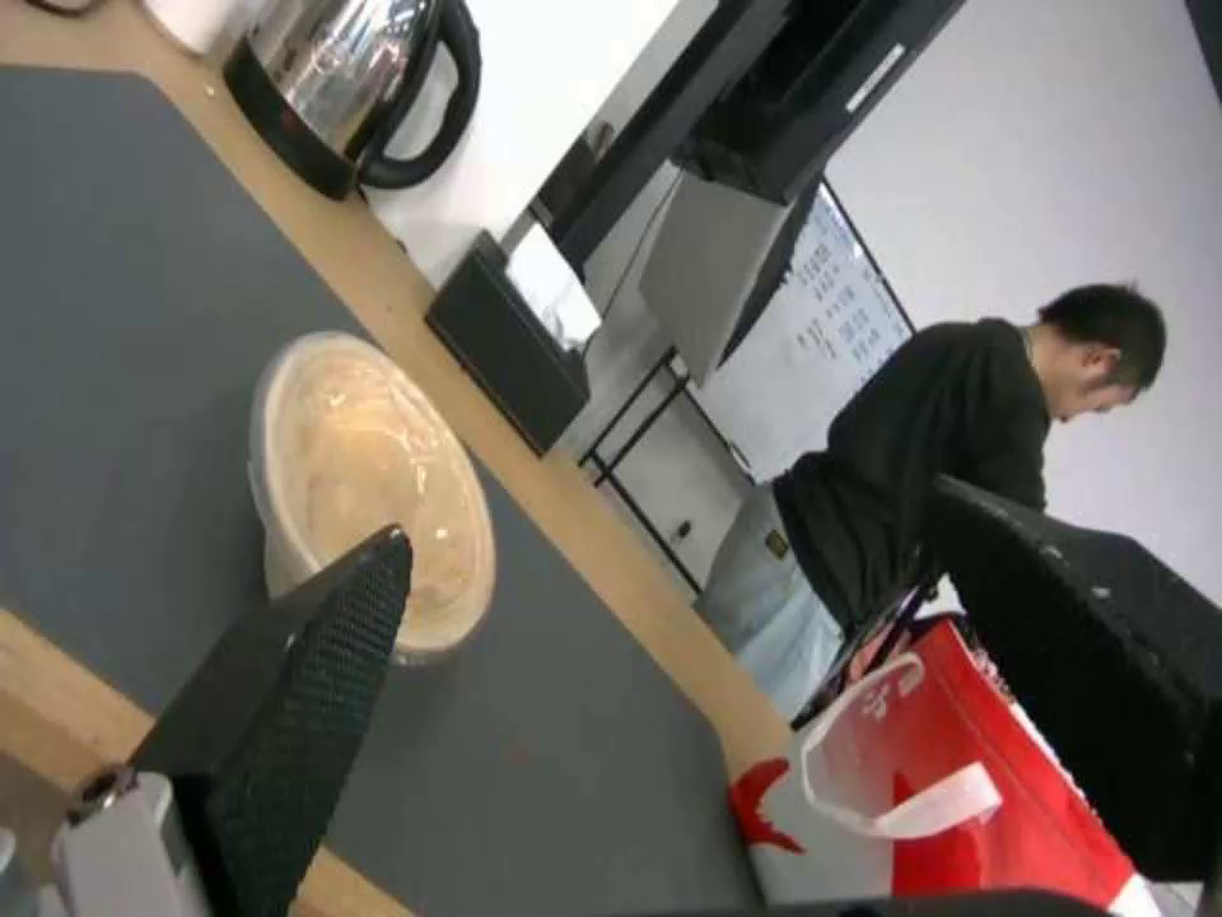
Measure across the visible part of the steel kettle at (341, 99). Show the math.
Actual span ≈ 24.3 cm
Endpoints: (237, 99), (476, 99)
Span in the image = 476 - 237 = 239 px
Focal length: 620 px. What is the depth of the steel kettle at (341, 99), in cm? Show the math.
Distance from the camera = focal length * actual span / span in the image = 620 * 24.3 / 239 = 63.0 cm
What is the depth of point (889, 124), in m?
2.720
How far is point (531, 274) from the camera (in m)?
0.778
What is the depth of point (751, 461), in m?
2.935
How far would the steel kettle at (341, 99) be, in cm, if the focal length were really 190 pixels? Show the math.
Distance from the camera = focal length * actual span / span in the image = 190 * 24.3 / 239 = 19.3 cm
